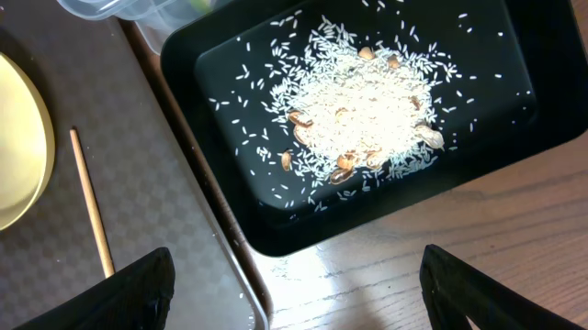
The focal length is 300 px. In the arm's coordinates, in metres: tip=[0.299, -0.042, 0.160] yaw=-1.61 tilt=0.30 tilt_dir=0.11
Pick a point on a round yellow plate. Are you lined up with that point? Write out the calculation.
Round yellow plate: pixel (28, 141)
Spot straight below the gripper: (300, 177)
Error right in the picture ≈ -0.249 m
Error up in the picture ≈ 0.029 m
Picture right, in the arm's axes = (cos(yaw), sin(yaw)) = (cos(-1.61), sin(-1.61)) = (-0.039, -0.999)
Picture up, in the arm's axes = (-sin(yaw), cos(yaw)) = (0.999, -0.039)
Move = error right · picture right + error up · picture up = -0.249 · (-0.039, -0.999) + 0.029 · (0.999, -0.039) = (0.039, 0.248) m
Target = tip + move = (0.299, -0.042) + (0.039, 0.248) = (0.338, 0.206) m
Length of the move = √(0.039² + 0.248²) = 0.251 m
Lined up (within 0.02 m)? 0.251 ≥ 0.02, so no
